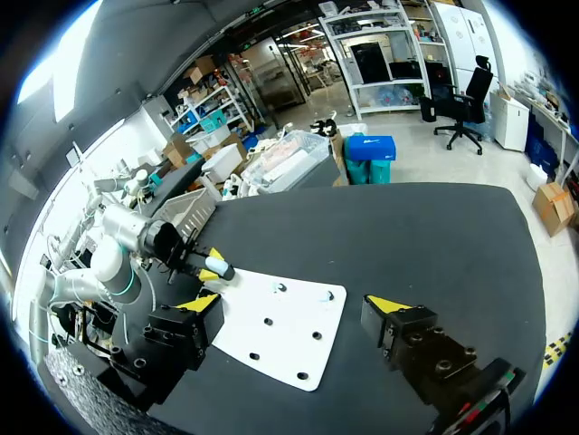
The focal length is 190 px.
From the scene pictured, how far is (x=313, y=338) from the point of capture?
0.226 m

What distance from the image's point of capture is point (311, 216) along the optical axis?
0.401m

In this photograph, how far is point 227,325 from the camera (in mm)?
288

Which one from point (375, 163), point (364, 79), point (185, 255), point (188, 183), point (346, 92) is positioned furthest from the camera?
point (346, 92)

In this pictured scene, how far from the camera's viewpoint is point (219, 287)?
0.354 meters

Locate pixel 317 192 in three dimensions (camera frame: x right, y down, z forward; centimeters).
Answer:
(5.8, -8.3, 44.5)

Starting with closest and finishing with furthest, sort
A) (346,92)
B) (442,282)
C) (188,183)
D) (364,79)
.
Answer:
(442,282)
(188,183)
(364,79)
(346,92)

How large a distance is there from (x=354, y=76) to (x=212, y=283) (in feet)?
10.166

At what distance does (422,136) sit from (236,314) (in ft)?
8.157

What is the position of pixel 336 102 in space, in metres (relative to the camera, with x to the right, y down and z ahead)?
(0.931, -2.723, 3.457)

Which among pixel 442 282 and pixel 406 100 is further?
pixel 406 100

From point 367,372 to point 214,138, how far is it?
2974 mm

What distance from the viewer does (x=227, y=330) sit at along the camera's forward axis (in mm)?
282

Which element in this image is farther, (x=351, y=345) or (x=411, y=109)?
(x=411, y=109)

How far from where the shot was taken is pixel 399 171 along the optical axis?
1500 millimetres

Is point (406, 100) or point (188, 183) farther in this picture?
point (406, 100)

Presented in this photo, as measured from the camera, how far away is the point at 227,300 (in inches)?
12.83

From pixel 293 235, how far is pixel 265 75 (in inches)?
208.87

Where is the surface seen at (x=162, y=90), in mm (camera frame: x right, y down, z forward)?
(-3455, -3623, 3135)

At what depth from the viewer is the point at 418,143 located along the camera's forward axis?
1.645m

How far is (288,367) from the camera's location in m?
0.209

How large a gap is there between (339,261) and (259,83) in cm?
411.4

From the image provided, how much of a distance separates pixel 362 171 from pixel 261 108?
3036 mm
